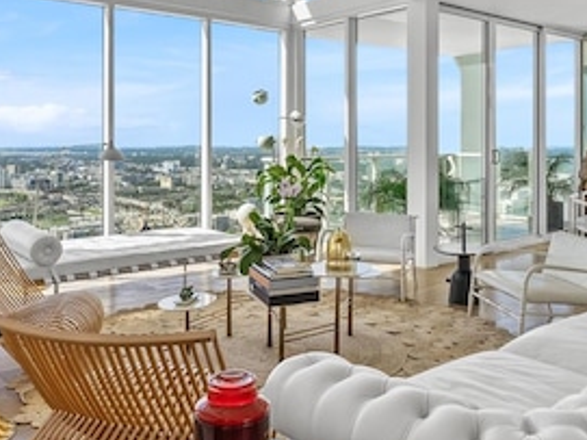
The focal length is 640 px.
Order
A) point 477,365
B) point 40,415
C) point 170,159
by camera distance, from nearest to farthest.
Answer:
point 477,365, point 40,415, point 170,159

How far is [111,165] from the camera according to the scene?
262 inches

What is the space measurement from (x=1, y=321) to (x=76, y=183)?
4.70 m

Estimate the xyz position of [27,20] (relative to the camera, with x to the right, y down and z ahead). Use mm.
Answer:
(-2561, -1931, 6072)

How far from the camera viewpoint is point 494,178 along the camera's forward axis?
7.43 metres

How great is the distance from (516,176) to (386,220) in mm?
2830

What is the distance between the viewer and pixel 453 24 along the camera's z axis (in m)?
6.85

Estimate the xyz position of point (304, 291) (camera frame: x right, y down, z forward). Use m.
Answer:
(0.07, 0.39, 3.79)

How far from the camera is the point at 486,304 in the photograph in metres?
4.97

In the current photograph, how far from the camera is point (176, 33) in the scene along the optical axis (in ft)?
23.4

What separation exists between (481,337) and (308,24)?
496 centimetres

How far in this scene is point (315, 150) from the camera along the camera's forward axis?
26.2 feet

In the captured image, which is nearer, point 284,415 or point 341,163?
point 284,415

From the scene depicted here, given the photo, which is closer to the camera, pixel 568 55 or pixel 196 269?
pixel 196 269

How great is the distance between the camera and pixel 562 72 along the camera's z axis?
8.24 m

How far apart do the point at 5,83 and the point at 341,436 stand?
539 cm

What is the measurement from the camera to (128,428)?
212cm

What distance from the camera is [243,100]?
7.83 meters

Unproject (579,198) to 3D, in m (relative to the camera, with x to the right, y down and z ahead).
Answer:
(2.85, -0.23, 6.35)

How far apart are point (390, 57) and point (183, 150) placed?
262 cm

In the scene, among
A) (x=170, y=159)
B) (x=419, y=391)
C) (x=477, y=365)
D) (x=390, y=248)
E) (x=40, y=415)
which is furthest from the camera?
(x=170, y=159)

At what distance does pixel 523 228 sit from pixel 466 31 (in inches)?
103

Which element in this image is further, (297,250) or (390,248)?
(390,248)
